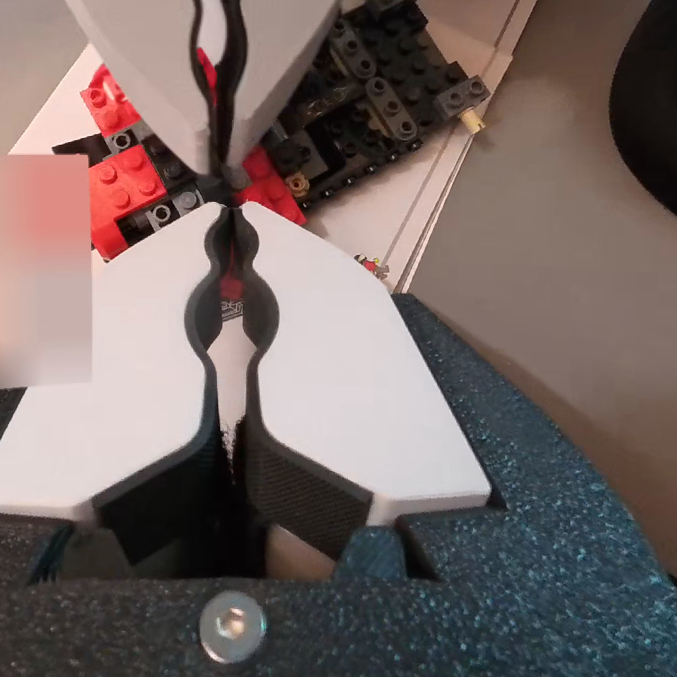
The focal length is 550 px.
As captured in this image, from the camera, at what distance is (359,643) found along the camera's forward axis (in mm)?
55

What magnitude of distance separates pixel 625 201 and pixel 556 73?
0.050 metres

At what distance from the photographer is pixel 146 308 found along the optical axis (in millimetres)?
90

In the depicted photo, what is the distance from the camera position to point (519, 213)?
0.188 m

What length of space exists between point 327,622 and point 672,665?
32 mm

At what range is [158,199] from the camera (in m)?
0.139

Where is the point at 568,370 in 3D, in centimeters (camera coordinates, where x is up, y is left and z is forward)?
(-0.6, -6.5, 18.3)

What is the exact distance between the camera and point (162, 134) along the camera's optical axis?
0.385 feet

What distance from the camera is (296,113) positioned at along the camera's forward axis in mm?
166

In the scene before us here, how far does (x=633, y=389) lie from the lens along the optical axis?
18.6 centimetres

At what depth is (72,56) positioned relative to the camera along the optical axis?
0.528 ft

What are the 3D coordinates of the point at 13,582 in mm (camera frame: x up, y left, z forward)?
(-25, 34, 56)

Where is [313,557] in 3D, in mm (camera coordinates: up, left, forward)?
(-55, 9, 157)

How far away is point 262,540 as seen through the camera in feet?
0.510
